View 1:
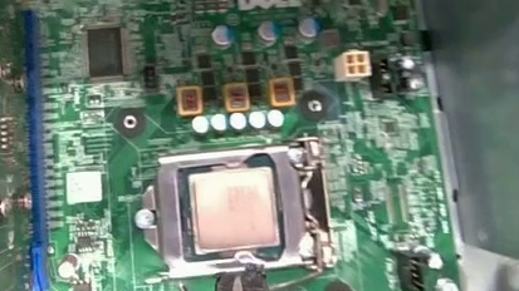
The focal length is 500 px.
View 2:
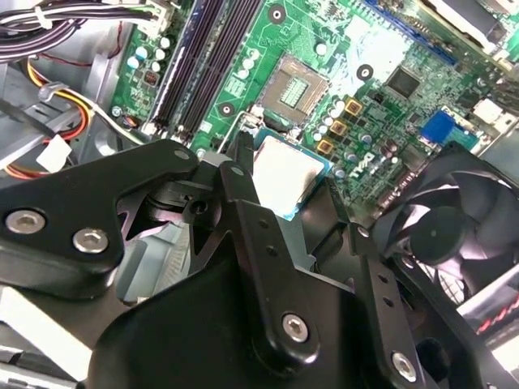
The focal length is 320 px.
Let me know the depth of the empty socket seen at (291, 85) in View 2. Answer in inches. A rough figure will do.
About 9 inches.
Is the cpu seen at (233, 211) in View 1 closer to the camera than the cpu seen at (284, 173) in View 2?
Nope.
